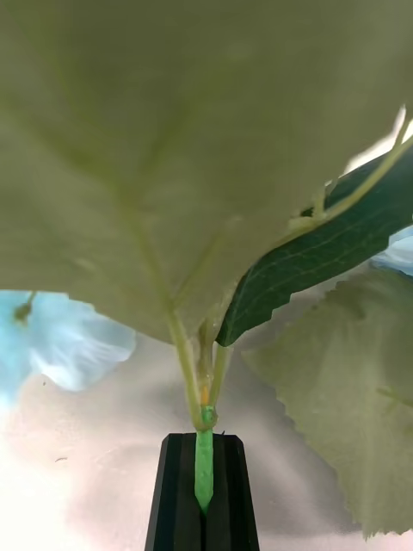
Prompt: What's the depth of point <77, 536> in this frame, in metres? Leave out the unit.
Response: 0.11

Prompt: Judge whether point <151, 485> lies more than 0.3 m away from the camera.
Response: No.

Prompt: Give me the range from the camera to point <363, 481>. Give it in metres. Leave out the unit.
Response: 0.11

